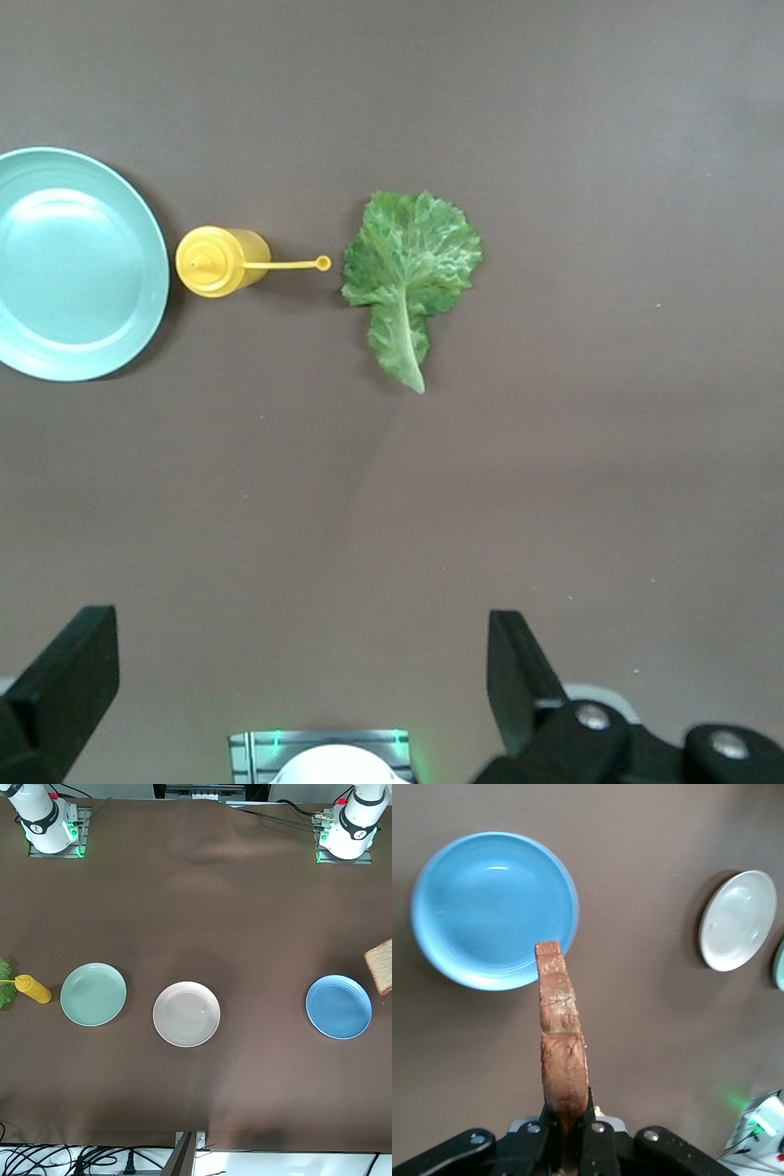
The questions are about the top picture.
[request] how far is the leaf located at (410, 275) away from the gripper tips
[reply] About 421 mm.
